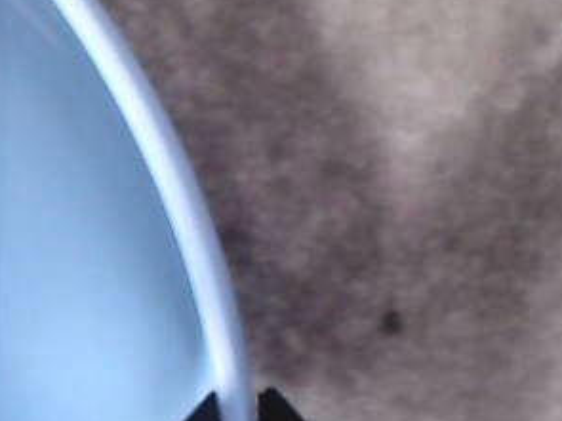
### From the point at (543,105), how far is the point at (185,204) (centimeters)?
About 5.0 centimeters

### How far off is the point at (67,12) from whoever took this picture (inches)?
About 4.6 inches

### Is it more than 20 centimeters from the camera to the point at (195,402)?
No

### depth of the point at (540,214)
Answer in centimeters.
About 11.0 centimeters

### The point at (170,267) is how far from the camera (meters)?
About 0.133 meters

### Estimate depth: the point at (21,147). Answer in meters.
About 0.142 meters

